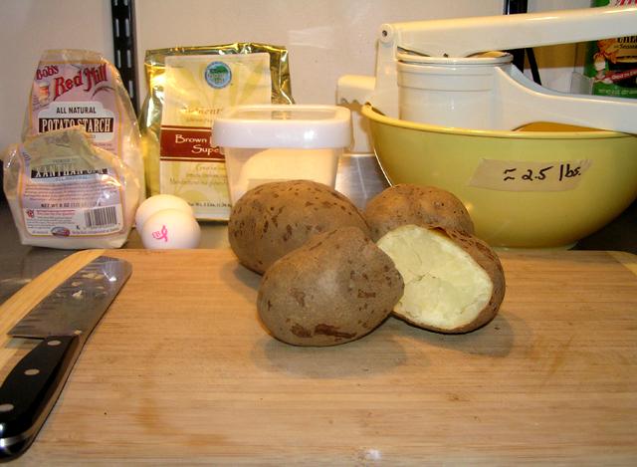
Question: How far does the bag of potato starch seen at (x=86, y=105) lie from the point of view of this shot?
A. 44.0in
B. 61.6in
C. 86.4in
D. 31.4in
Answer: A.

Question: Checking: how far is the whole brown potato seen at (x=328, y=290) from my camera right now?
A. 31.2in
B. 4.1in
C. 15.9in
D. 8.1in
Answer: A.

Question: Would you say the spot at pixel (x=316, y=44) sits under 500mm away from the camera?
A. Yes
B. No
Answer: B.

